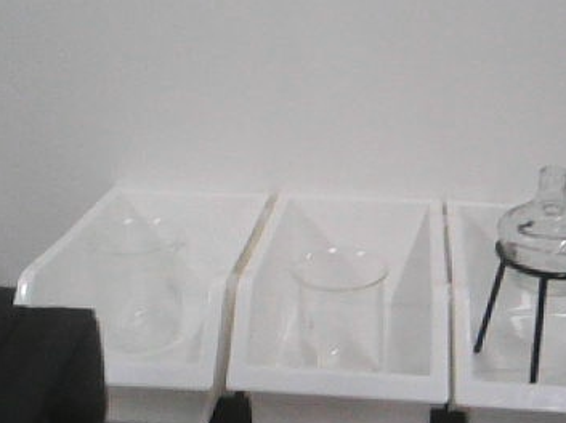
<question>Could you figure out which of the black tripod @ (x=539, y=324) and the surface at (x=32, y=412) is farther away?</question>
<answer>From the camera's viewpoint, the farther of the black tripod @ (x=539, y=324) and the surface at (x=32, y=412) is the black tripod @ (x=539, y=324).</answer>
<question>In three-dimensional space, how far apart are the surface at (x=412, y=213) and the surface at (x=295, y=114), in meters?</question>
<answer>The distance from the surface at (x=412, y=213) to the surface at (x=295, y=114) is 0.143 m.</answer>
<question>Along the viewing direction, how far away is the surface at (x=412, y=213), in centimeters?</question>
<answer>The surface at (x=412, y=213) sits 73.1 cm from the camera.</answer>
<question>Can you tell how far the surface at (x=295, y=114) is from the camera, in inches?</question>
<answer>The surface at (x=295, y=114) lies at roughly 28.4 in from the camera.</answer>
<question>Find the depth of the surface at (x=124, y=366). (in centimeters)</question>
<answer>Looking through the camera, the surface at (x=124, y=366) is about 57.8 cm away.</answer>
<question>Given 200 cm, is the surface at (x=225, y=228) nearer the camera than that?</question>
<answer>Yes</answer>
